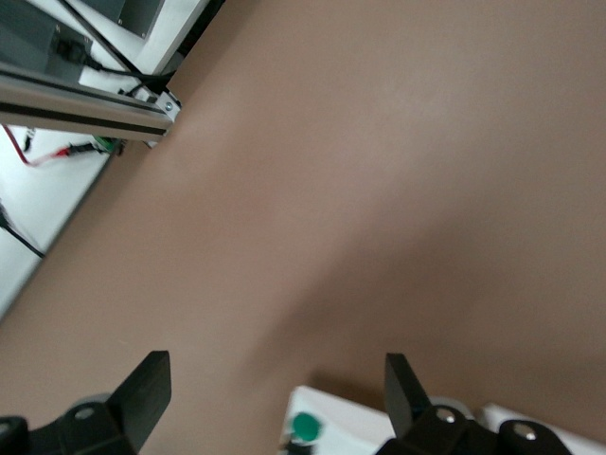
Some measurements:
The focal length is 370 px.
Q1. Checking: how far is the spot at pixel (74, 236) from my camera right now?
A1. roughly 58.6cm

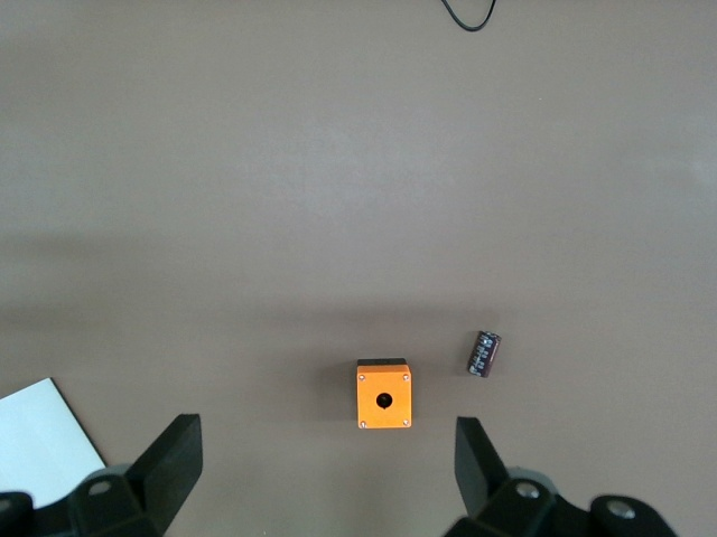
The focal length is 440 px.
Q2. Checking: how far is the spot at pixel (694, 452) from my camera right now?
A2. roughly 65.6cm

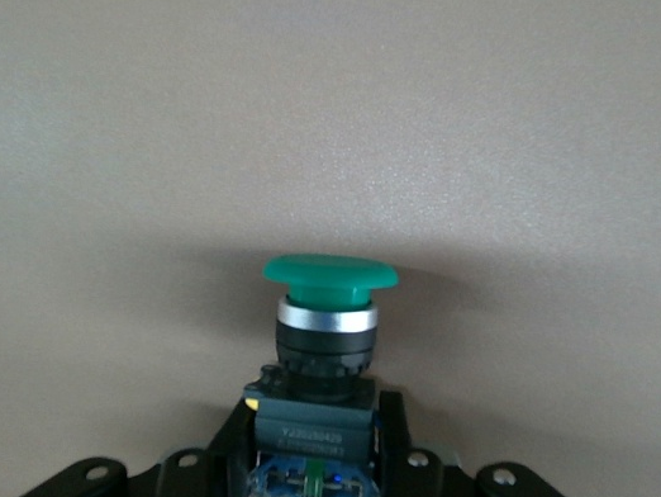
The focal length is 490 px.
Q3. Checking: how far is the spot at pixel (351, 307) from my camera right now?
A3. roughly 13.6cm

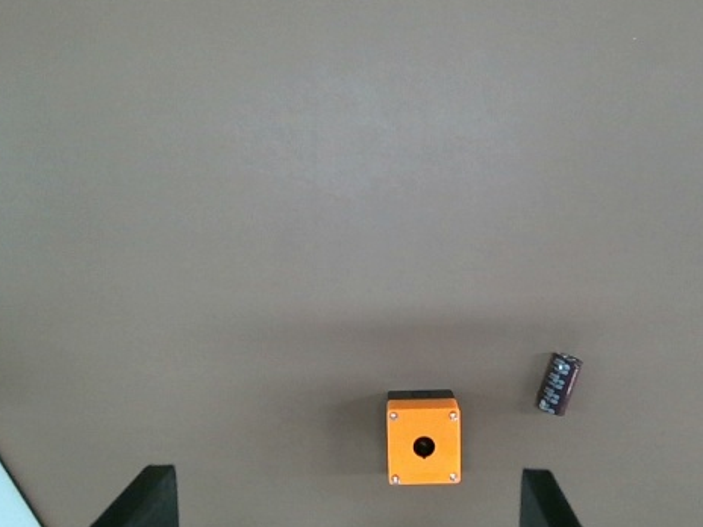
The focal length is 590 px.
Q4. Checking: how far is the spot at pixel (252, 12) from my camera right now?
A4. roughly 60.8cm

